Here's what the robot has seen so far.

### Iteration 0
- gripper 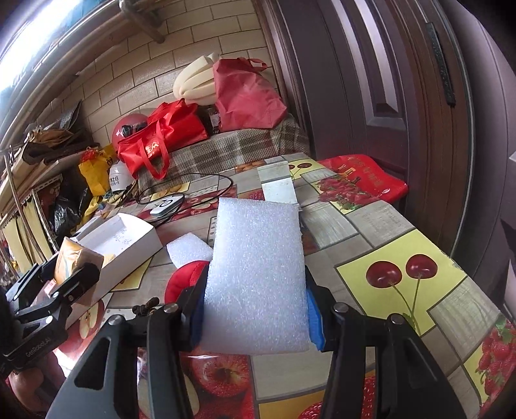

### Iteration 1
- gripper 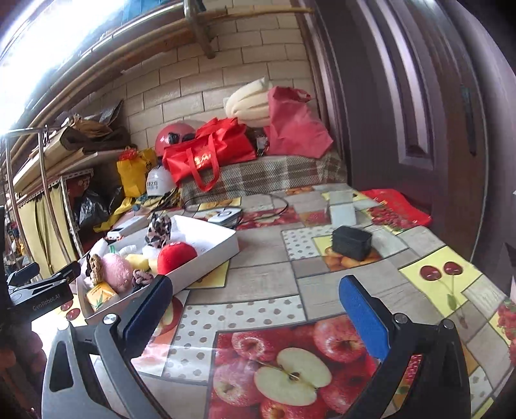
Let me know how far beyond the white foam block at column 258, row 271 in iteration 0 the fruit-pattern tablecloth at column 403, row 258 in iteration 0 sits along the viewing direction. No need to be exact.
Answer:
69mm
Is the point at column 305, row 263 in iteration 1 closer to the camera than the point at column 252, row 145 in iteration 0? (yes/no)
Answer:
yes
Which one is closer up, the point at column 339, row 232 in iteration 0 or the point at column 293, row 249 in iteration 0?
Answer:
the point at column 293, row 249 in iteration 0
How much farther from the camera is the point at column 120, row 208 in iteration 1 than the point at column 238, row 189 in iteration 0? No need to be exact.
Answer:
421mm
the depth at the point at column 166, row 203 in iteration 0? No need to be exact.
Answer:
491mm
